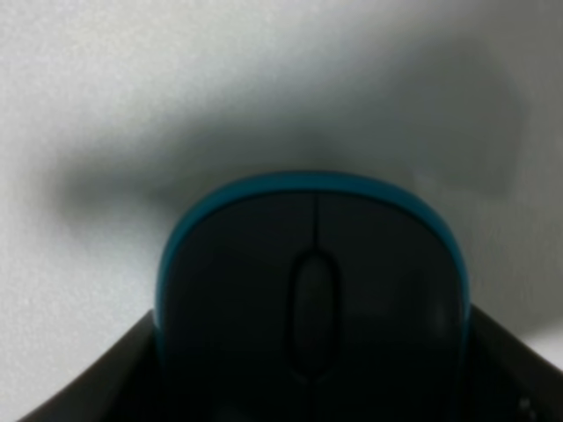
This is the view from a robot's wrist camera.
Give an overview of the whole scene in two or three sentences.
A dark computer mouse with a scroll wheel and a teal rim fills the lower middle of the view, with dark gripper fingers on either side of it. Behind it is a plain, light grey surface with blurry shadows across it.
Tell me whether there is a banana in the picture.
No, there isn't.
What's the range from the camera to the spot at (467,120)? Measure in cm.
10.7
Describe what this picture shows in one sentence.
A black computer mouse with a blue-teal edge is seen up close over a light grey surface, with dark gripper parts at the lower corners.
Which one is closer to the lens, the spot at (86,190) or the mouse at pixel (312,291), in this image?
mouse at pixel (312,291)
